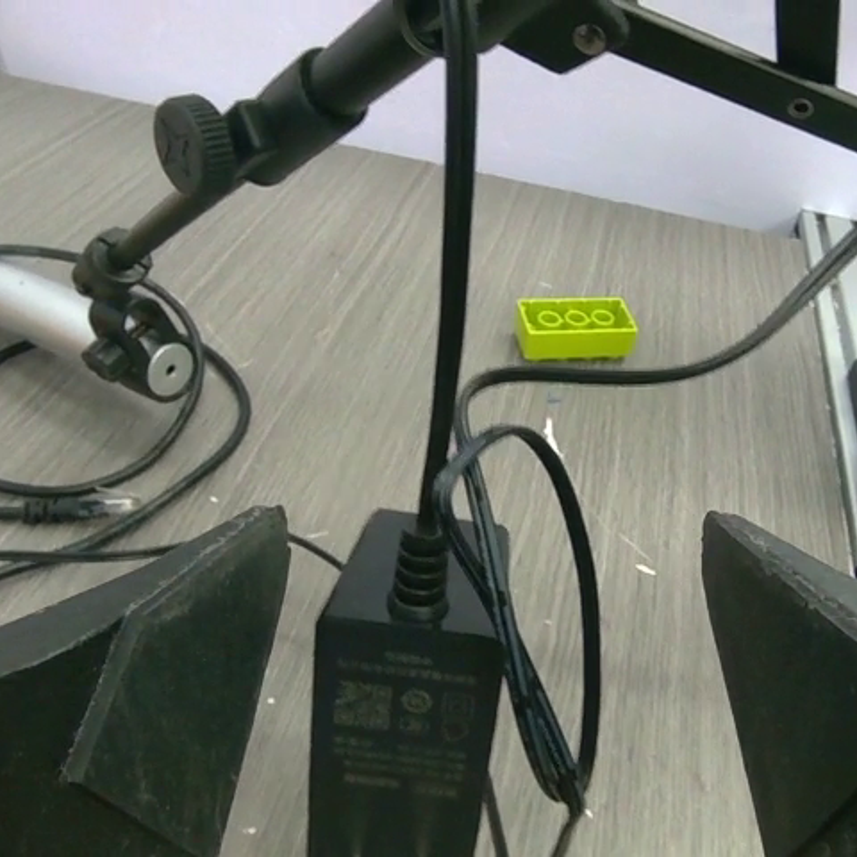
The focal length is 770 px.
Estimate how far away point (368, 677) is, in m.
0.131
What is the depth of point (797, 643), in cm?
10.2
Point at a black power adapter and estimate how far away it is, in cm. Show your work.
Location: (404, 673)
Edge pixels: (315, 681), (498, 690)
Size in pixels = √((498 - 315)² + (690 - 681)²) = 183 px
True size ≈ 3.1 cm
Distance from the camera = focal length × true size / size in pixels = 770 × 3.1 / 183 = 13.0 cm
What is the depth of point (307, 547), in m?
0.327
